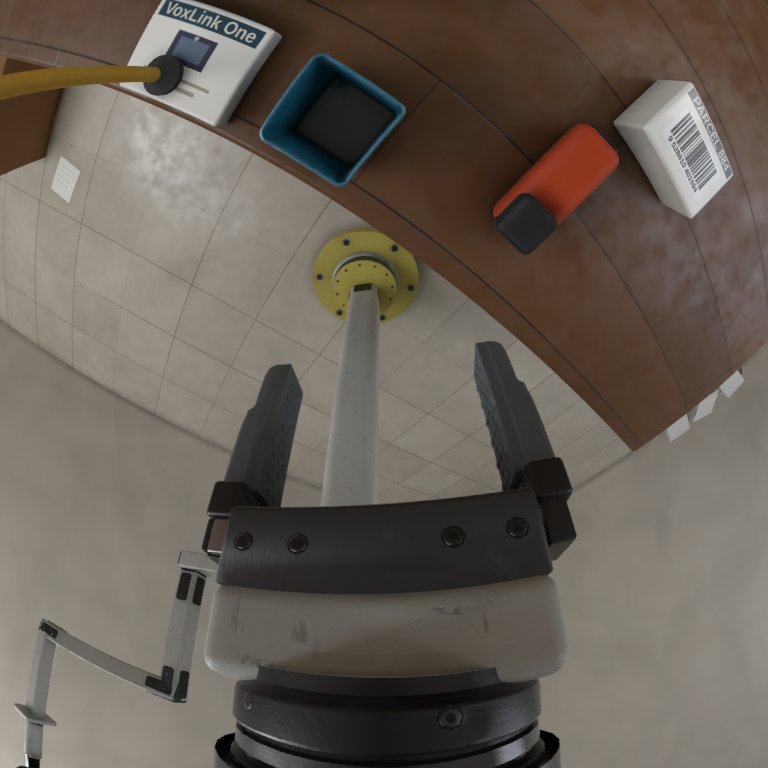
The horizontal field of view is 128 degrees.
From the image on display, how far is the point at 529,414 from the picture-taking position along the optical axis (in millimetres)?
93

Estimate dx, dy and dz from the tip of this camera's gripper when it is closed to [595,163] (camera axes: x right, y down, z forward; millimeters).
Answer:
(198, -201, 103)

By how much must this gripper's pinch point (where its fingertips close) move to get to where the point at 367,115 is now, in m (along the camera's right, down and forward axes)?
(-0.016, -0.248, 0.126)

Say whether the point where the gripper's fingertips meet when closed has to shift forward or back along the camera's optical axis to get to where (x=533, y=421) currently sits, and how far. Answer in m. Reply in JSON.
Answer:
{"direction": "back", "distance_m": 0.040}

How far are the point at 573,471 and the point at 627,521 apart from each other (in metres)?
0.54

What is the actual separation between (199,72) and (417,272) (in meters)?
0.96

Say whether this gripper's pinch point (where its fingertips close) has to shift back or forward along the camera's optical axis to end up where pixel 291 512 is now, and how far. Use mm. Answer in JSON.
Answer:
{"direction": "back", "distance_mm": 60}

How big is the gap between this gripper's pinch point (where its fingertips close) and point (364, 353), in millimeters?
665

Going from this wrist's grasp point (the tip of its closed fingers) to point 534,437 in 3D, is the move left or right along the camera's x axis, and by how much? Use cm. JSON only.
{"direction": "right", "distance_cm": 4.1}

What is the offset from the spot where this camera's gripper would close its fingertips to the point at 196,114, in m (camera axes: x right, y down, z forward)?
(-0.178, -0.250, 0.091)

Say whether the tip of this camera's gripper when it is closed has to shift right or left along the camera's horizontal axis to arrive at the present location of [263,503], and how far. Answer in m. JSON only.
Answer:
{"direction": "left", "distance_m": 0.035}

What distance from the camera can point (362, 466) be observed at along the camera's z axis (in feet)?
1.86

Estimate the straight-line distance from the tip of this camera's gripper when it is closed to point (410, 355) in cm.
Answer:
128.1

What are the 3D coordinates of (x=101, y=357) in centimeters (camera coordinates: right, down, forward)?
(-147.9, -13.9, 137.5)

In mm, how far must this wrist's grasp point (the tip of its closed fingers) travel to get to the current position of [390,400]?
1453

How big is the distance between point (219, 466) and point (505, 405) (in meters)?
1.99

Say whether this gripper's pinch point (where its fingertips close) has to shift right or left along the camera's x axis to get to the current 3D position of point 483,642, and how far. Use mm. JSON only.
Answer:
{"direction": "right", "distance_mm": 17}

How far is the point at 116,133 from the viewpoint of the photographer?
70.1 centimetres

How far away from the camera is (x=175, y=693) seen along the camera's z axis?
25.7cm

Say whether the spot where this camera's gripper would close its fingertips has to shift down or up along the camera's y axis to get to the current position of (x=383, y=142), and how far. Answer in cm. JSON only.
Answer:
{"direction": "up", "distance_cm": 22.9}
